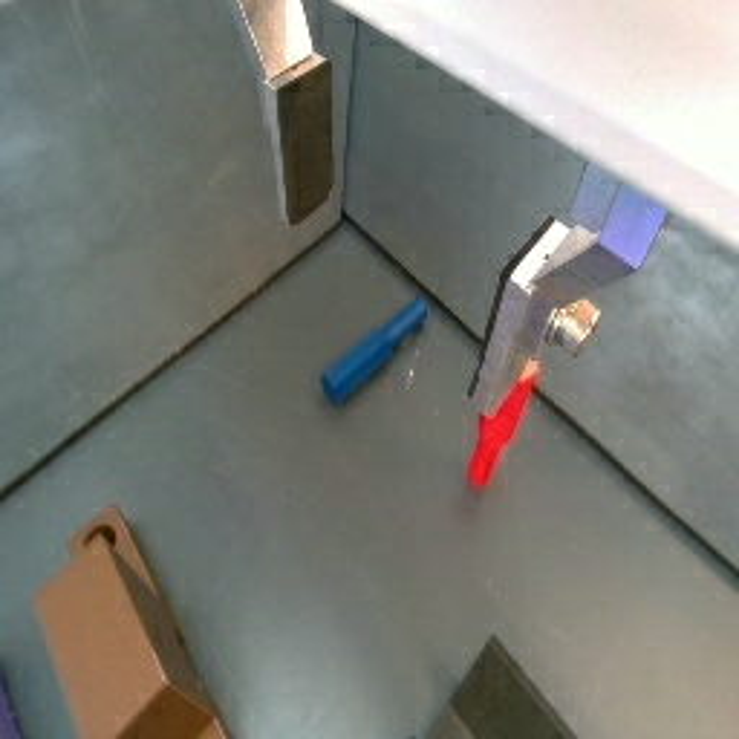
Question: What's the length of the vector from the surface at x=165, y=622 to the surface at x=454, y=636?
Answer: 16.4 cm

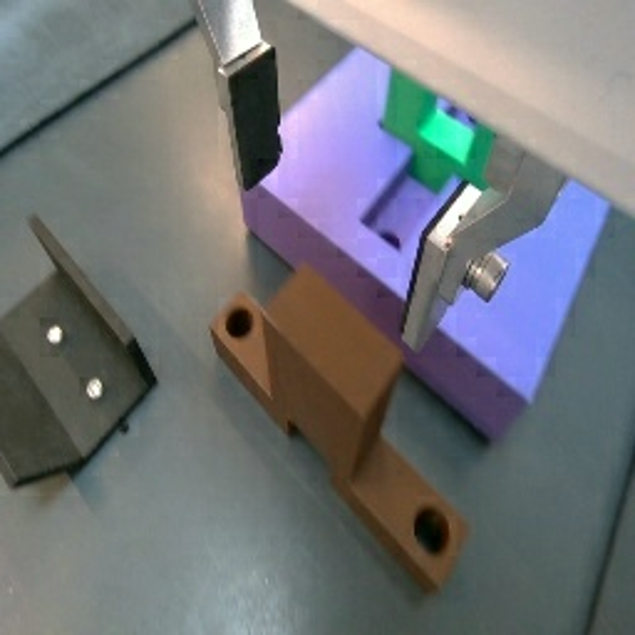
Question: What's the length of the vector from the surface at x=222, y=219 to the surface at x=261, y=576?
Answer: 21.8 cm

